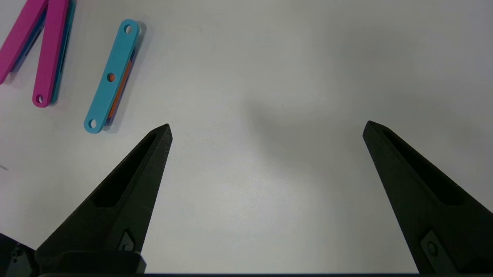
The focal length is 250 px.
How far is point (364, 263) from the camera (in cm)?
21.6
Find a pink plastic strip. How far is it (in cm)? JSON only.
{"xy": [47, 67], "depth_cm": 25.9}
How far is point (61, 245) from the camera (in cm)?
6.3
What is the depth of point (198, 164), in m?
0.243
